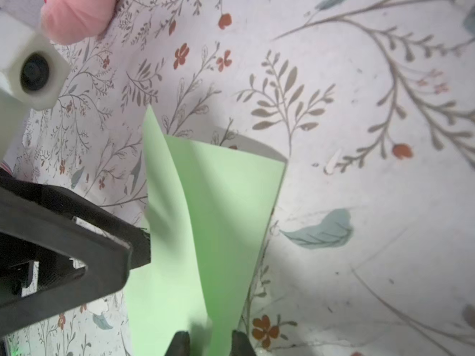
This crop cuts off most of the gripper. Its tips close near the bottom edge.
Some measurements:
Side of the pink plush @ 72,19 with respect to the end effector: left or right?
left
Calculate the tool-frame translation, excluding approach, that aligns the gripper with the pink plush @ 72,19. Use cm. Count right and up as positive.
-13.2, 13.6
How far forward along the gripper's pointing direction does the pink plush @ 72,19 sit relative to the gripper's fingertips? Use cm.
22.8
